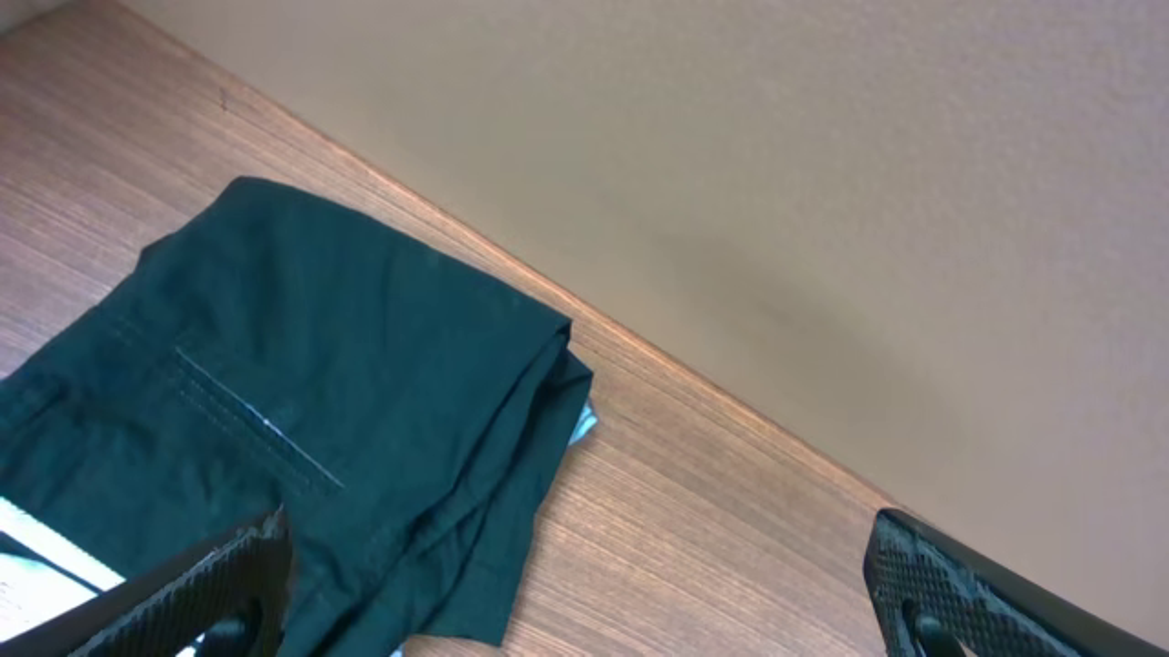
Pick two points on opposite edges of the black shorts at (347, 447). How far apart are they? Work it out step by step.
Physical span ≈ 28.4 cm
Endpoints: (82, 315), (531, 539)
Span in the image = √((531 - 82)² + (539 - 315)²) = 502 px
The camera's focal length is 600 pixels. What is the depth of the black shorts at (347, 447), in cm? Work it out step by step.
Depth = focal length × physical span / span in the image = 600 × 28.4 / 502 = 33.9 cm
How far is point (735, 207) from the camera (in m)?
0.359
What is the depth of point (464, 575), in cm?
34.8
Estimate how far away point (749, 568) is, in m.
0.457
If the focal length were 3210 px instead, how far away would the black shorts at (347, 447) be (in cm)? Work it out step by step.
Depth = focal length × physical span / span in the image = 3210 × 28.4 / 502 = 181.6 cm
